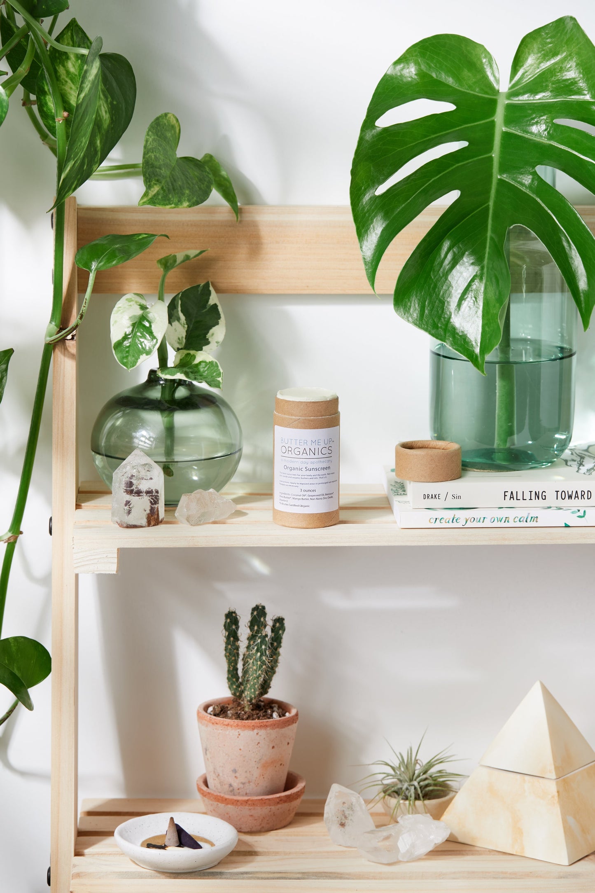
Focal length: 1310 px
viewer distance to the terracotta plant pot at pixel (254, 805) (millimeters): 1027
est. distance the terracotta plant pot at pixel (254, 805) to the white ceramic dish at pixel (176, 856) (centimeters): 9
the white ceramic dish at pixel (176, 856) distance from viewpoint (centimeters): 96
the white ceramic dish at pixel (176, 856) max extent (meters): 0.09
